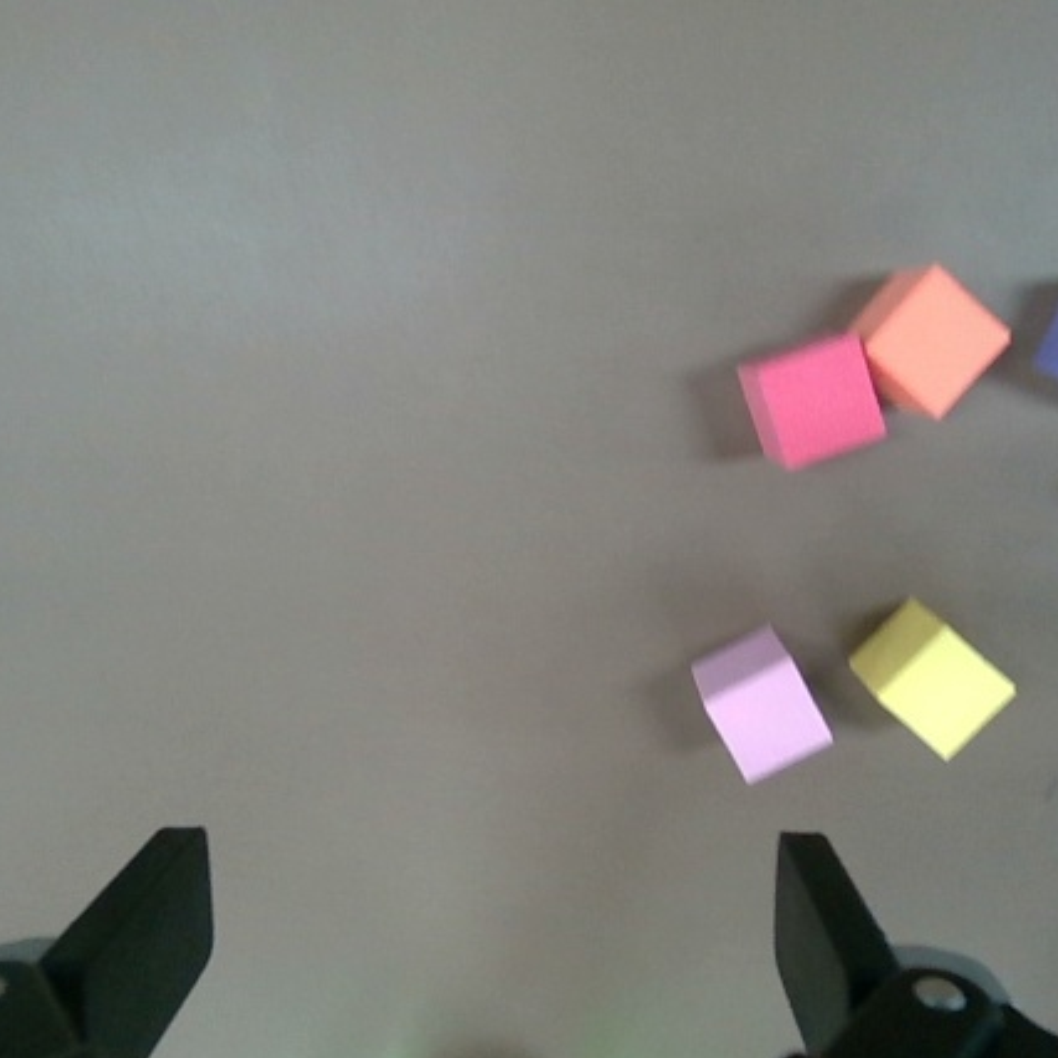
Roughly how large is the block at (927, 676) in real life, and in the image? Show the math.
True span ≈ 8.4 cm
Edge pixels: (877, 631), (982, 725)
Apparent span = √((982 − 877)² + (725 − 631)²) = 141 px
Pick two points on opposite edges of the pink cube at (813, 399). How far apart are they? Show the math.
True span ≈ 6.5 cm
Edge pixels: (796, 347), (831, 455)
Apparent span = √((831 − 796)² + (455 − 347)²) = 114 px
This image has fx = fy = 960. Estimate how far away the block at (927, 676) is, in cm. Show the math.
Depth = focal length × true span ÷ apparent span = 960 × 8.4 ÷ 141 = 57.2 cm
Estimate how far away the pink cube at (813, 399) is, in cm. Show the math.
Depth = focal length × true span ÷ apparent span = 960 × 6.5 ÷ 114 = 54.7 cm
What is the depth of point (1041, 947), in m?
0.687
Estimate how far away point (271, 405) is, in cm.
60.9
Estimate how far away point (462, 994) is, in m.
0.697
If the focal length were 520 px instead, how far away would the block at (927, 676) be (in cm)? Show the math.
Depth = focal length × true span ÷ apparent span = 520 × 8.4 ÷ 141 = 31.0 cm
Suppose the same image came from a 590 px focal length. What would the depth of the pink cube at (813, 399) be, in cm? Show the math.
Depth = focal length × true span ÷ apparent span = 590 × 6.5 ÷ 114 = 33.6 cm
